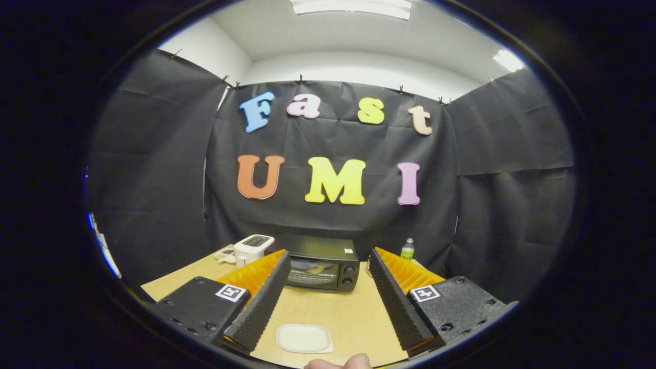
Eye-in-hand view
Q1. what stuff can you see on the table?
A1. toaster oven, white appliance, bottle, white dish or lid

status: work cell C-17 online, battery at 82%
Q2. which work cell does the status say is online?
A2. work cell C-17

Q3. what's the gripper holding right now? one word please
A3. nothing

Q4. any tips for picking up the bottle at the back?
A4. grip its sides gently, keep it upright

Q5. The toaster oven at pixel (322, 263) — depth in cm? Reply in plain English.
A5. From where the picture was taken, the toaster oven at pixel (322, 263) is about 49.1 centimetres away.

